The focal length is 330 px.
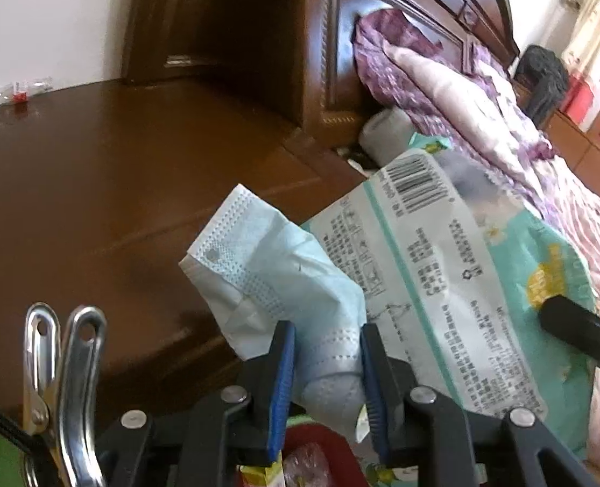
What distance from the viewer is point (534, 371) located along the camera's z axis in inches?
4.38

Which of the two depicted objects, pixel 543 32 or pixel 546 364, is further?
pixel 543 32

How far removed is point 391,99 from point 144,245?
43.4 centimetres

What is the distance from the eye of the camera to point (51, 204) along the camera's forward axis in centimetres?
19.7

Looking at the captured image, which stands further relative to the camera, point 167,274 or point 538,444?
point 167,274

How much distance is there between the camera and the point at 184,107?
0.364m

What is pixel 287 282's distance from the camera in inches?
5.27

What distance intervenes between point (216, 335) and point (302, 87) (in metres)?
0.343

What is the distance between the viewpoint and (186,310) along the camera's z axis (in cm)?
18.0

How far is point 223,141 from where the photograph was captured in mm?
327

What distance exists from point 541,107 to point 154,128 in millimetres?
2561

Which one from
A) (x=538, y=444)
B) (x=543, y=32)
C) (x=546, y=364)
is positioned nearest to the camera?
(x=538, y=444)

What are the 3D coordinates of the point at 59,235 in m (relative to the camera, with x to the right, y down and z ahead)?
(-0.166, -0.006, 0.182)

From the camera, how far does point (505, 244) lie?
0.130 m

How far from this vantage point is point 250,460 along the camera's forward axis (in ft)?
0.222

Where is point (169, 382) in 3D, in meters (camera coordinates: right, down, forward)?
(-0.073, 0.076, 0.161)

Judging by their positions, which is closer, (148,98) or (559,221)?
(148,98)

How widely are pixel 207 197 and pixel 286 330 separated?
17.3 centimetres

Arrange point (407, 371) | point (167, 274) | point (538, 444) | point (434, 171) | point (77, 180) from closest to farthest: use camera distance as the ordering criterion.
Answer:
point (538, 444)
point (407, 371)
point (434, 171)
point (167, 274)
point (77, 180)

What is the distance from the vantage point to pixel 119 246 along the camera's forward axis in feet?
0.638

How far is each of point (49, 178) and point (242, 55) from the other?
13.78 inches

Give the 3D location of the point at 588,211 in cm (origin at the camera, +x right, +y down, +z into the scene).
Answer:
(79.4, -9.2, 64.8)

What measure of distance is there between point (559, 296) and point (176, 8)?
0.510m
